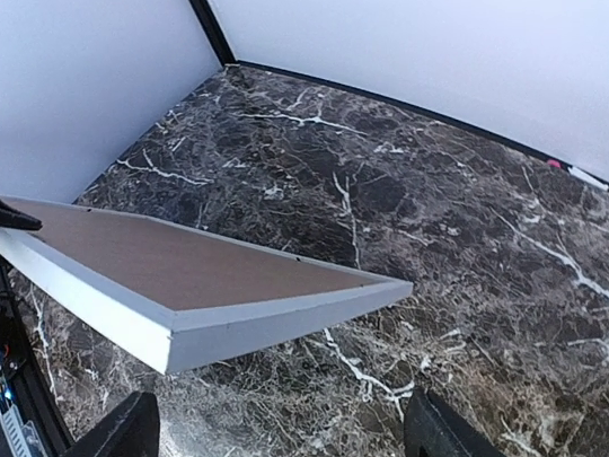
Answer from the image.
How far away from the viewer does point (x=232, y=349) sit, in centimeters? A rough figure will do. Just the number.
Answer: 13
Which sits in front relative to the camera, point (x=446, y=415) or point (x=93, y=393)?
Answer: point (x=446, y=415)
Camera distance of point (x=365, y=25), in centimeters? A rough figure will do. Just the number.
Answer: 55
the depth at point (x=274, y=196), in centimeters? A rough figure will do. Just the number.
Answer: 56
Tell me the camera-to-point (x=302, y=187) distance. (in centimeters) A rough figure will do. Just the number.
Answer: 55
